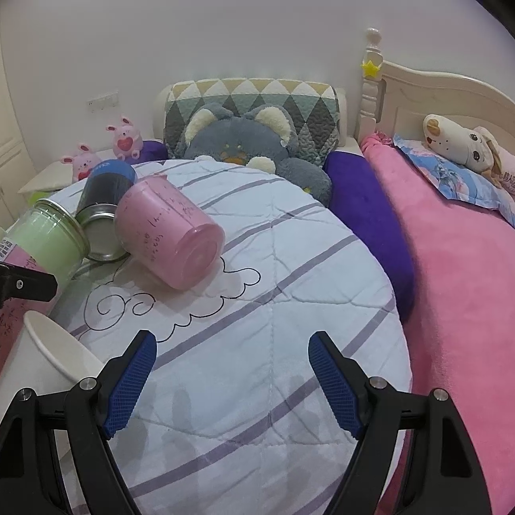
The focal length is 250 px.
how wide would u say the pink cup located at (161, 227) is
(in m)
Around 0.055 m across.
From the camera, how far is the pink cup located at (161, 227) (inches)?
That's 5.9 in.
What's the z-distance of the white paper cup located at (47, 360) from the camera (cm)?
7.8 cm, roughly.
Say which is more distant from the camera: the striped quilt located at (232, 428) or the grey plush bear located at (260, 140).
The grey plush bear is further away.
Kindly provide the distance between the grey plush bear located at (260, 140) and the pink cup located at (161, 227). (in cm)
Just about 65.6 cm.
